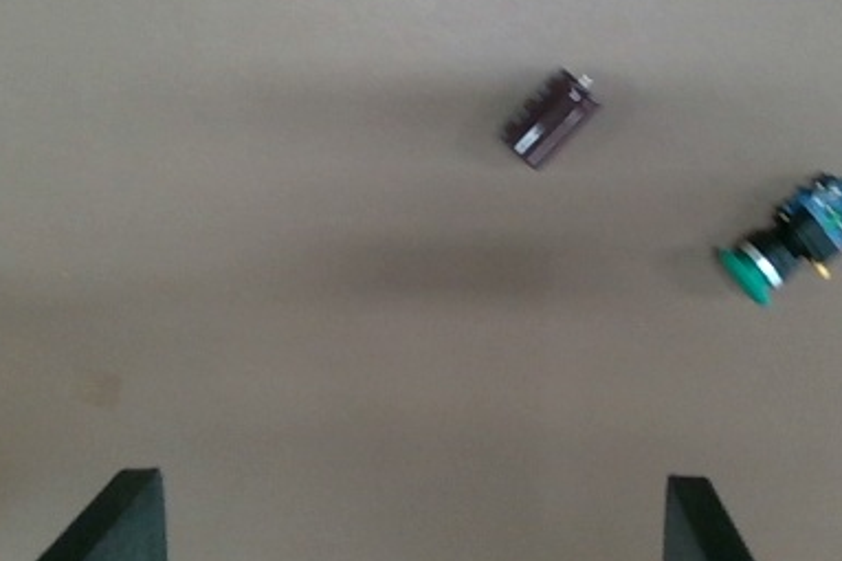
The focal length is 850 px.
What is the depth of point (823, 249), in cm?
46.1
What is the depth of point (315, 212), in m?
0.492
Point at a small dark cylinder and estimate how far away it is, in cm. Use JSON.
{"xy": [550, 119], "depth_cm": 45.6}
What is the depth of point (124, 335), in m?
0.510
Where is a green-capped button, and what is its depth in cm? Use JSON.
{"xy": [785, 245], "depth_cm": 46.8}
